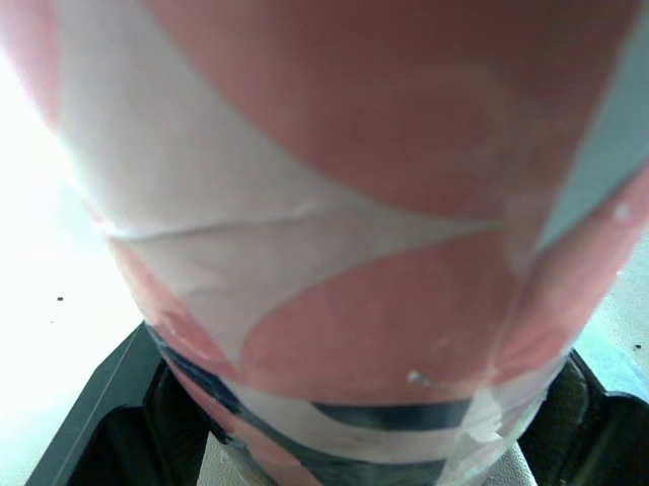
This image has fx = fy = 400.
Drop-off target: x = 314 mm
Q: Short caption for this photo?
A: Close-up of a pink and white patterned object
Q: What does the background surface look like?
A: Bright, pale surface with small dark specks
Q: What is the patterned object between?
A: It is between the two black gripper fingers.
Q: Please identify which of point (192, 459) and point (327, 200) is nearest the camera. Tell me briefly.
A: Point (327, 200) is closest.
Q: What is the depth value of the point at (334, 204)? Report lengths in inches. Tell me briefly.
A: It's roughly 1.7 inches from the lens.
Q: Estimate how far the point at (334, 204) lies from point (567, 454) in the physical scene. Report lengths in inches. Tell me briefly.
A: Just about 2.3 inches.
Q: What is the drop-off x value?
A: The drop-off x value is 314 mm.
